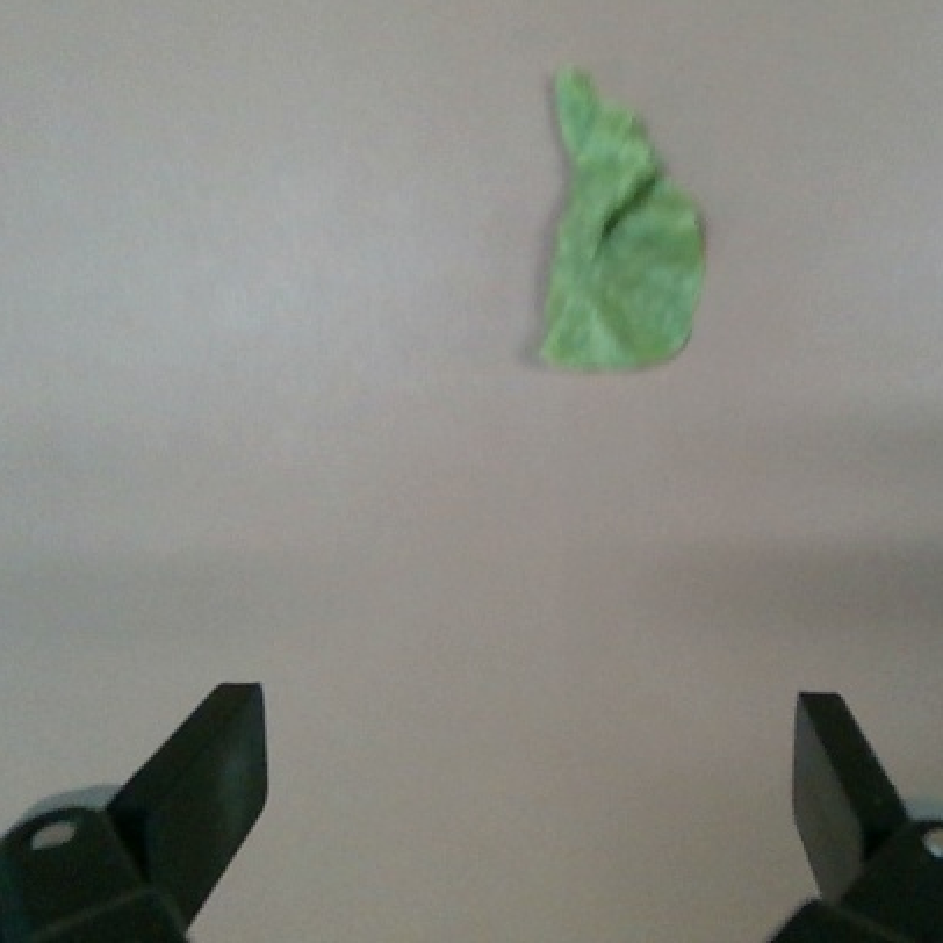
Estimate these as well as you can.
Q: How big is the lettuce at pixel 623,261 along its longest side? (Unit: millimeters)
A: ~128 millimeters.
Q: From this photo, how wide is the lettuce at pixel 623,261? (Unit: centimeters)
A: ~7.1 centimeters.
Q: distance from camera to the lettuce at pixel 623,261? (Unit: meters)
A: ~0.451 meters.
